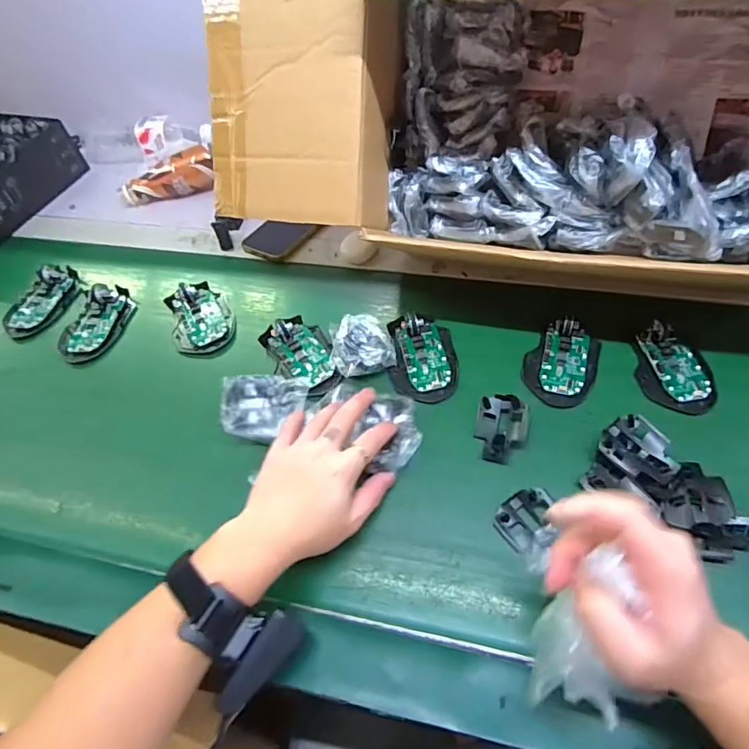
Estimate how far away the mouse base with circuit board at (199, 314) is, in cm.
59.2
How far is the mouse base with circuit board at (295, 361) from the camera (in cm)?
54.1
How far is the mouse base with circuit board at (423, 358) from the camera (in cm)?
52.7
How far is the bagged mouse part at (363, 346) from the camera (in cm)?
53.3
